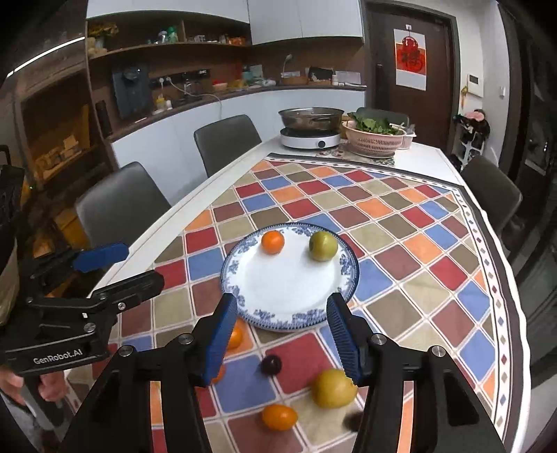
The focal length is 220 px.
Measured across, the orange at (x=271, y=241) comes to 3.9 centimetres.
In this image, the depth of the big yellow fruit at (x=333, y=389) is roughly 16.9 centimetres.
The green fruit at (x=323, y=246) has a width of 4.5 centimetres.
